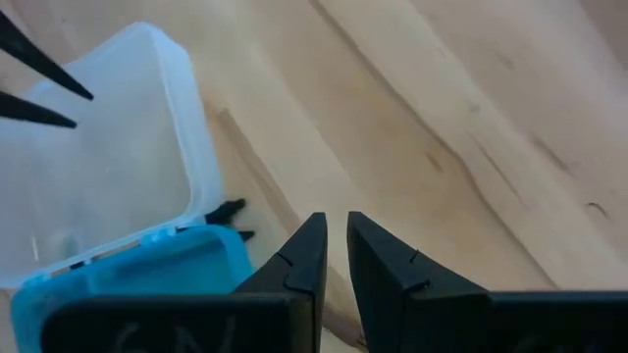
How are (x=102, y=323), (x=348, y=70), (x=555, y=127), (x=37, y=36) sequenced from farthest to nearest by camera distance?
(x=37, y=36)
(x=348, y=70)
(x=555, y=127)
(x=102, y=323)

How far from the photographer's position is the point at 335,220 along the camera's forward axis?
0.20 metres

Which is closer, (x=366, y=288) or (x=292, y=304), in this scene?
(x=292, y=304)

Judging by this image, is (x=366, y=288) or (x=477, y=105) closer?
(x=366, y=288)

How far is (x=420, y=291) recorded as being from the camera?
5.8 cm

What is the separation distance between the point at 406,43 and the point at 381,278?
154 millimetres

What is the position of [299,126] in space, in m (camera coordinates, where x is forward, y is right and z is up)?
(0.207, -0.008, 0.032)

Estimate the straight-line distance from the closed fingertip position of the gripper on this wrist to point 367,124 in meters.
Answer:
0.10

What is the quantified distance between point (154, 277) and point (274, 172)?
13.3 cm

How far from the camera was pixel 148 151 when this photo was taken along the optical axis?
0.819 feet

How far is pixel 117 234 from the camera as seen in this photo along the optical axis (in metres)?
0.27

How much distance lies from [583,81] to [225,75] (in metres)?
0.21

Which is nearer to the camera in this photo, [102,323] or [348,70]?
[102,323]

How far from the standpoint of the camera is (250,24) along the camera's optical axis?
0.709 ft

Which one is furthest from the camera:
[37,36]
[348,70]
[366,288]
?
[37,36]

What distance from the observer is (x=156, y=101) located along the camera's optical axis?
0.24 meters

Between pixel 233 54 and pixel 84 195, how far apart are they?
185 mm

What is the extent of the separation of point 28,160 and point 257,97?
0.809ft

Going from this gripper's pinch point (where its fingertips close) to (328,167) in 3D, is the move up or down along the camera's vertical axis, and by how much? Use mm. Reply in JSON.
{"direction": "up", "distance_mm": 24}

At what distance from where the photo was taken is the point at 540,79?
0.535 feet

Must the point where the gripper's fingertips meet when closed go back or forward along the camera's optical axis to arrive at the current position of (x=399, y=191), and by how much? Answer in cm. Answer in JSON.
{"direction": "forward", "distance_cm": 8.0}

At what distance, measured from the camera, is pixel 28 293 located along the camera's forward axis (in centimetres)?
27.7

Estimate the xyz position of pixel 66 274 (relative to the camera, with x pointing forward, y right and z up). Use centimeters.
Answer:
(27.8, -21.6, -8.6)

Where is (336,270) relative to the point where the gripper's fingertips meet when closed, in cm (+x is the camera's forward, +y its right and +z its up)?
(9.5, 0.4, -4.1)

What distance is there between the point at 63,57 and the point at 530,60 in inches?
13.94

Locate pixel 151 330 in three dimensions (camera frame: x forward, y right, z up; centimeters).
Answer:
(3.4, -1.7, -1.7)

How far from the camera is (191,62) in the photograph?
0.766 ft
